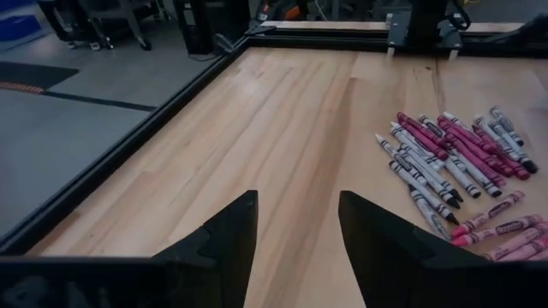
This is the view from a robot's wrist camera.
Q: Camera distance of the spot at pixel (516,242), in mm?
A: 231 mm
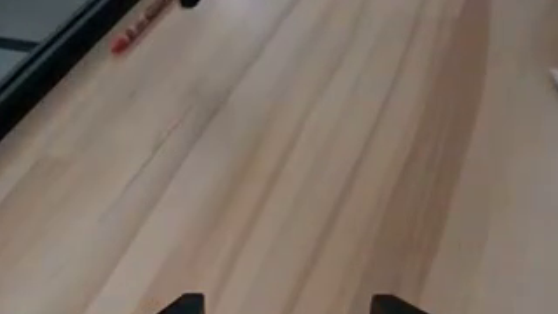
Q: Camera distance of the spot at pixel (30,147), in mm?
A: 343 mm
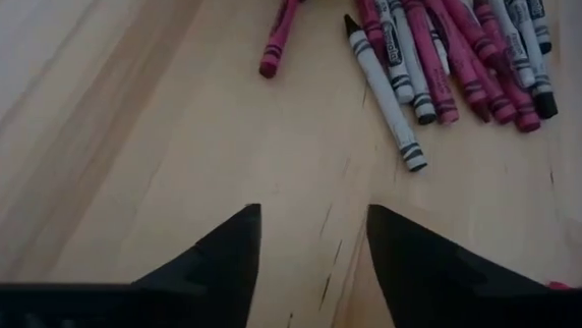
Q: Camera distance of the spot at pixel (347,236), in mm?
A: 140 mm
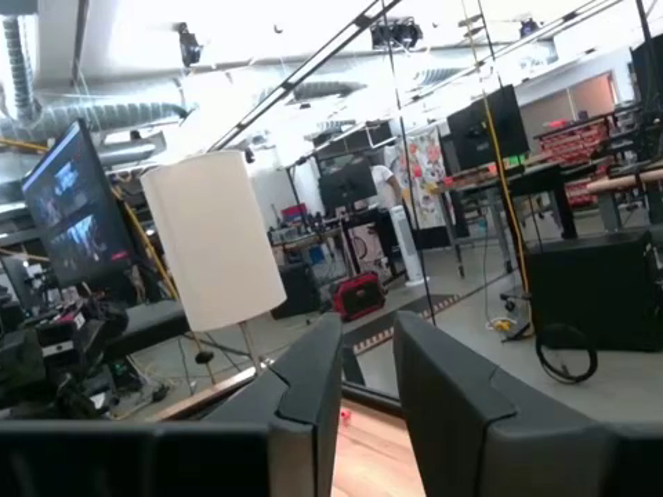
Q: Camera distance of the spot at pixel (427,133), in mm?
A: 4800 mm
